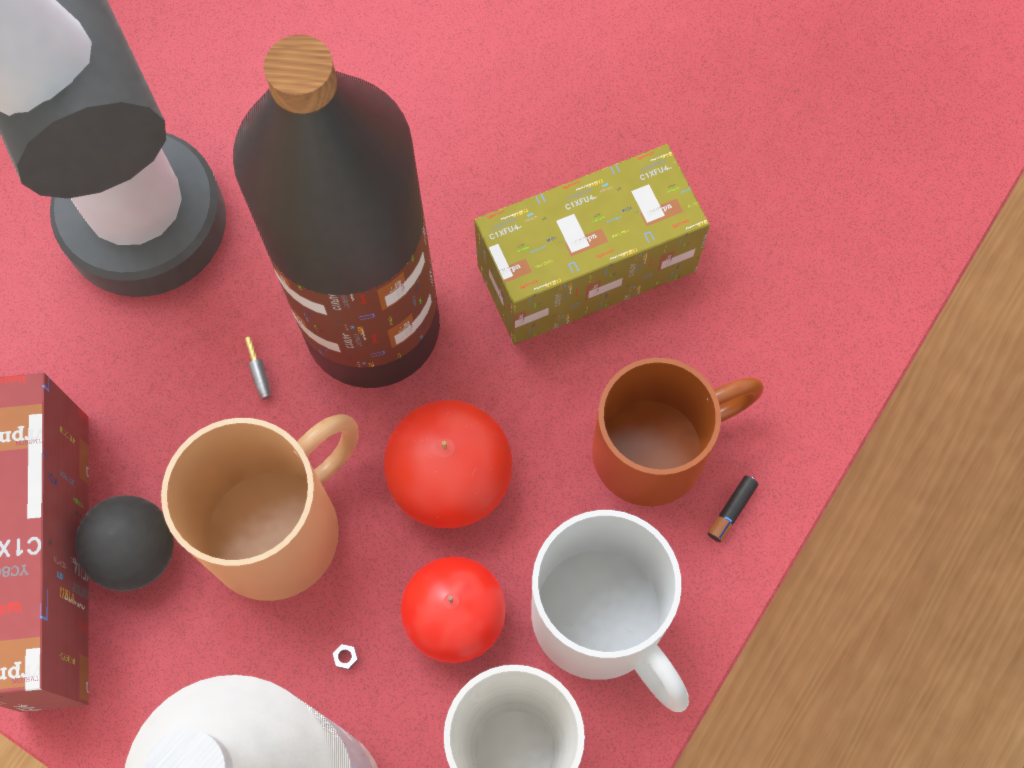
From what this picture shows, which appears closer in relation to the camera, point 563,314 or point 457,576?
point 457,576

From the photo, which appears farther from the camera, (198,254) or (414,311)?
(198,254)

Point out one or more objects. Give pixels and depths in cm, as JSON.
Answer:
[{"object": "battery", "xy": [733, 508], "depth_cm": 84.4}, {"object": "plug", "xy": [258, 372], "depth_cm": 87.6}]

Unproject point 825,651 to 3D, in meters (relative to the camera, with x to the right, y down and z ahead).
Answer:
(0.347, 0.296, 1.534)

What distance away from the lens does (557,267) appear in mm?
829

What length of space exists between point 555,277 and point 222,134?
272 millimetres

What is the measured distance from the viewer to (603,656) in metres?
0.729

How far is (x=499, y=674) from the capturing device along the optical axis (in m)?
0.721

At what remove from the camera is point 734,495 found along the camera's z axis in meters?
0.848

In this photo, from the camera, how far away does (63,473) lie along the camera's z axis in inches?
32.03

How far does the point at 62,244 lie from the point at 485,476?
0.316 meters

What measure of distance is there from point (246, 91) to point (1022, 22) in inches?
21.30

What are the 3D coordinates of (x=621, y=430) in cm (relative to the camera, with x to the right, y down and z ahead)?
(6.9, 2.9, 86.7)

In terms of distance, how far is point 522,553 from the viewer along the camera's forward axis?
0.847 m

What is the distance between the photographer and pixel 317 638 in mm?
831

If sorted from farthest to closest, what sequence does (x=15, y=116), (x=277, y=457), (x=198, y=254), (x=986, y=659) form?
(x=986, y=659)
(x=198, y=254)
(x=277, y=457)
(x=15, y=116)

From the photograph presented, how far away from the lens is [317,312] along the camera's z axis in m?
0.767

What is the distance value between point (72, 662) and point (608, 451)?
331mm
